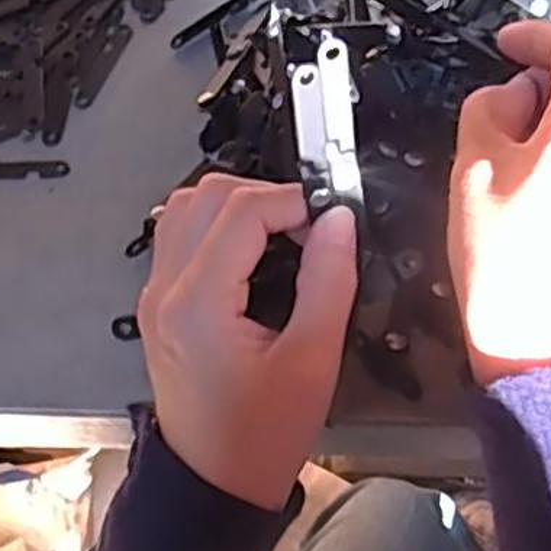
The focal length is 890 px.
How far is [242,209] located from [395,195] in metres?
0.085

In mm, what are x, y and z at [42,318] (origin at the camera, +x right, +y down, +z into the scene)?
(-90, 17, 350)

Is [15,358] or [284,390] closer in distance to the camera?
[284,390]

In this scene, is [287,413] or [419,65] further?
[419,65]

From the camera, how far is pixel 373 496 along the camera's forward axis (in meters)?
0.648

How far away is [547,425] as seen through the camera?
250 millimetres

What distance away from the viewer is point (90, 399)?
0.334 metres

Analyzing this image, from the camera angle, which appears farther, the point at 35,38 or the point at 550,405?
the point at 35,38

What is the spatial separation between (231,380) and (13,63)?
228 millimetres

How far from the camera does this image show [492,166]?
26.5 cm

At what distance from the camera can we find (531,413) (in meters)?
0.251

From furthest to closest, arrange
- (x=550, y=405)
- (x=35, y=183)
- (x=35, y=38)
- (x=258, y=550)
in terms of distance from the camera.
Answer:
(x=35, y=38)
(x=35, y=183)
(x=258, y=550)
(x=550, y=405)

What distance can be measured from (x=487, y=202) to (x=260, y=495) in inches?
4.60

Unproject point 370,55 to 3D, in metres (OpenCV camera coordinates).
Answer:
(0.035, -0.081, 0.325)

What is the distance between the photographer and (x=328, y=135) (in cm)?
26.0

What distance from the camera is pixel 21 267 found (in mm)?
364

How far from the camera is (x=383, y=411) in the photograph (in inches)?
12.85

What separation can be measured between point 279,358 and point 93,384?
94 mm

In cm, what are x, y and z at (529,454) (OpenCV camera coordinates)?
(7.3, 5.2, 25.3)

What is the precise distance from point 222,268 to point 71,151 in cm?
15.9

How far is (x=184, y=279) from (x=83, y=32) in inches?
8.21

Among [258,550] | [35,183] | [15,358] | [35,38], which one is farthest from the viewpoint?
[35,38]

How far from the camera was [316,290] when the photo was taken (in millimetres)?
274
